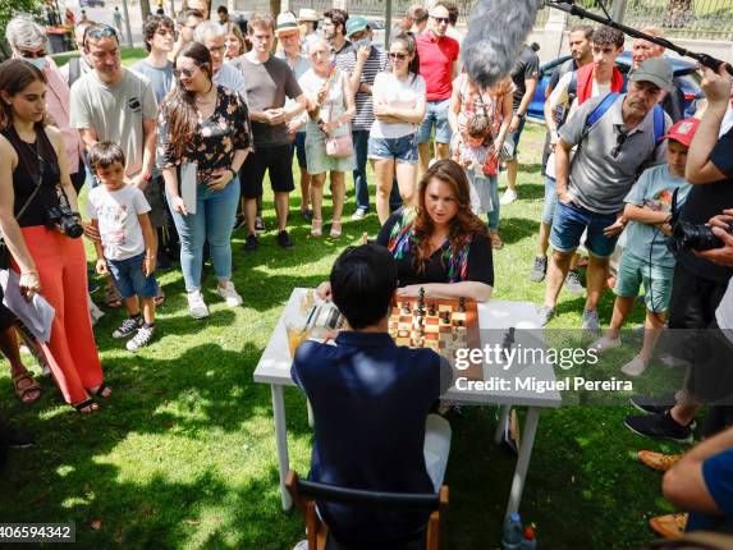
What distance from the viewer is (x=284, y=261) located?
526cm

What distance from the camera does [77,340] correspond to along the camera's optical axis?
10.8 ft

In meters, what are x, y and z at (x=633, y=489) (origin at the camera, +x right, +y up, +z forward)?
(1.46, -1.17, 2.84)

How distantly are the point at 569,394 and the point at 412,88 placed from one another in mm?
3138

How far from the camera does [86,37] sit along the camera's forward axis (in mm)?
3745

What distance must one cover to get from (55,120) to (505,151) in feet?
13.7

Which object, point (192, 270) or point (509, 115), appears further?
point (509, 115)

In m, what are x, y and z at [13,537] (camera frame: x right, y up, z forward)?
(-1.71, -1.27, 2.54)

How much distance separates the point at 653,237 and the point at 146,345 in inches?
143

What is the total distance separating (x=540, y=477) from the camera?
9.54 feet

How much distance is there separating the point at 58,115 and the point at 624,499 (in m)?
4.94

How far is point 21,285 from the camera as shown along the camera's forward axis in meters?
2.90

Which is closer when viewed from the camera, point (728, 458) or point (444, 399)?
point (728, 458)

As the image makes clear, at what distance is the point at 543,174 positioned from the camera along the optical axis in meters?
7.45

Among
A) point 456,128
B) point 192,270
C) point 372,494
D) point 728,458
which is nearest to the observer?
point 728,458

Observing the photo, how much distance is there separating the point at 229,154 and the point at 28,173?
1.42 m

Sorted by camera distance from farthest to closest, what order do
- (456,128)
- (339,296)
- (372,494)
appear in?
(456,128)
(339,296)
(372,494)

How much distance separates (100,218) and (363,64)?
3232 mm

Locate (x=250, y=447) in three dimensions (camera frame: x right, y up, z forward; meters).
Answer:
(-0.69, -1.02, 3.09)

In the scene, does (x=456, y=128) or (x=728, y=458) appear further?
(x=456, y=128)

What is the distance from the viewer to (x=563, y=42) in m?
16.0

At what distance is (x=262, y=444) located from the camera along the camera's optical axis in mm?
3113

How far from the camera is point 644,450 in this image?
3.04 metres
